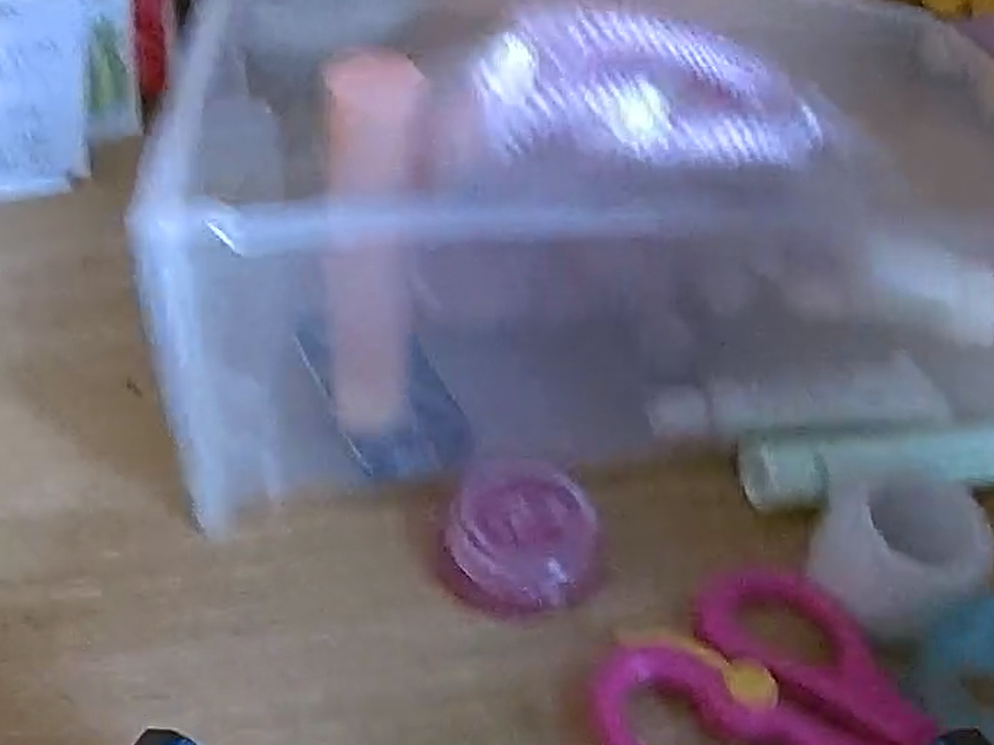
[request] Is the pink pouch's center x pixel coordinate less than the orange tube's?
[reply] no
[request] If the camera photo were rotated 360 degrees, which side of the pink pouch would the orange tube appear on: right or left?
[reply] left
